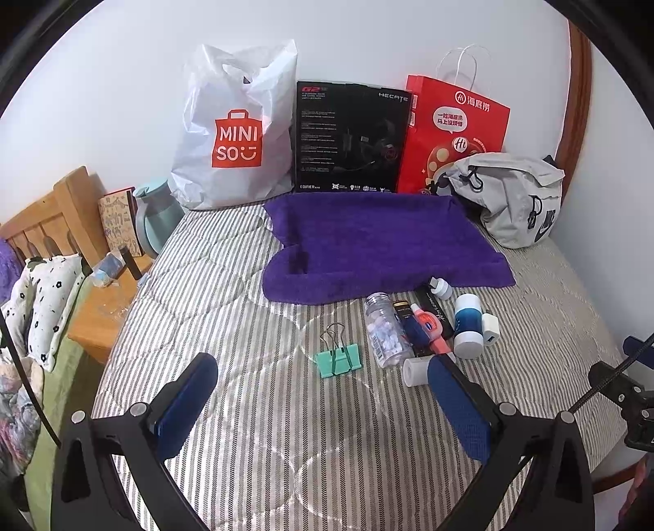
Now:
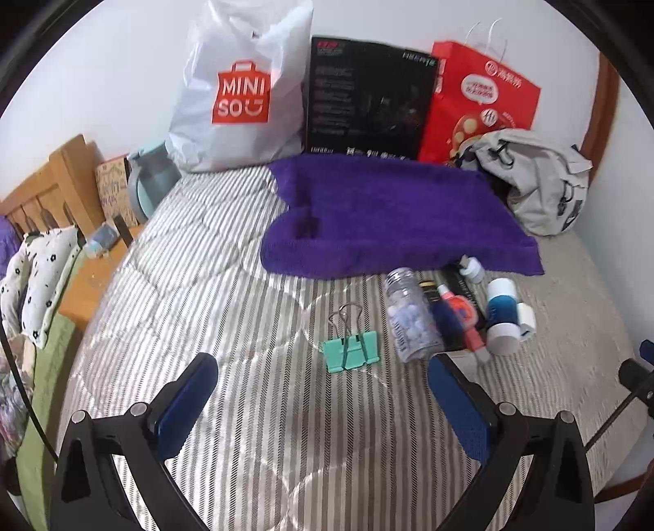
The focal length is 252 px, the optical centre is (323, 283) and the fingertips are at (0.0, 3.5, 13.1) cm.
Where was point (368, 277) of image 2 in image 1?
[351, 301]
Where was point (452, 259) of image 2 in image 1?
[424, 281]
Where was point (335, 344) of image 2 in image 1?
[325, 355]
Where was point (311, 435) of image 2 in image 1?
[310, 426]
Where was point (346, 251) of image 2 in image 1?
[332, 281]
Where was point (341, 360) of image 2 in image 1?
[331, 367]
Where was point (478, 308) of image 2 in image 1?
[446, 320]
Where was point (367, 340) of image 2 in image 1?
[350, 351]
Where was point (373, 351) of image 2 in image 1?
[356, 360]
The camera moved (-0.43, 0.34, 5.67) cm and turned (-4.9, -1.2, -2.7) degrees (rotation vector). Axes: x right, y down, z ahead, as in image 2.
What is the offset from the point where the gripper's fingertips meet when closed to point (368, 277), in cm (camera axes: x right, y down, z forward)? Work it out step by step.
In image 1: (351, 301)
Lens distortion: small
Corrected for the turn = (351, 301) rotated by (4.9, 1.2, 2.7) degrees = (356, 281)
Parallax in x = 356 - 368 = -12 px
Pixels from centre = 356 - 323 = 33 px
Depth = (focal length · move right - pixels from centre · move ahead) / parallax = (252 · (-0.43) - 33 · 5.67) / (-12) = (-108.36 - 187.11) / (-12) = -295.47 / (-12) = 24.6 cm
Right of the camera = (x - centre x) · depth / focal length = (368 - 323) · 24.6 / 252 = 4.4 cm
Down from the camera = (y - centre y) · depth / focal length = (277 - 283) · 24.6 / 252 = -0.6 cm
From the fingertips = (right, down, depth) - fingertips = (4.4, -0.6, 24.6) - (0.0, 3.5, 13.1) = (4.4, -4.1, 11.5) cm
If I closed now, would that point be between the fingertips? no
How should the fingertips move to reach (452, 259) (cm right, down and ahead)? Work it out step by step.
In image 1: (424, 281)
Lens distortion: too large to triangulate
Estimated depth ≈ 24.7 cm
Right of the camera ≈ 14.0 cm
Down from the camera ≈ -2.6 cm
From the fingertips = (right, down, depth) - fingertips = (14.0, -2.6, 24.7) - (0.0, 3.5, 13.1) = (14.0, -6.1, 11.6) cm
If I closed now, would that point be between the fingertips? no
